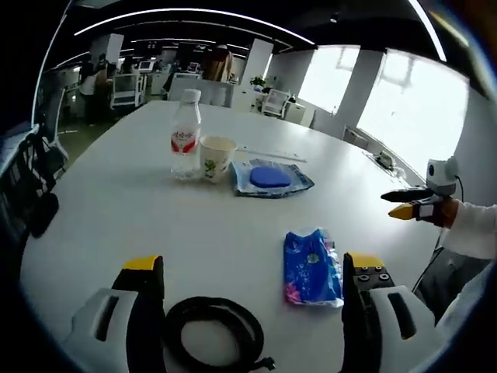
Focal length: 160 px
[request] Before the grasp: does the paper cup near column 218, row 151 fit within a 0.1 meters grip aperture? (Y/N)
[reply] Y
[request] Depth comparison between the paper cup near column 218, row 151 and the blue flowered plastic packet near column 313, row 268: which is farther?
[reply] the paper cup
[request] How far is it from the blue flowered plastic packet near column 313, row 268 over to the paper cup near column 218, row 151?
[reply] around 25 centimeters
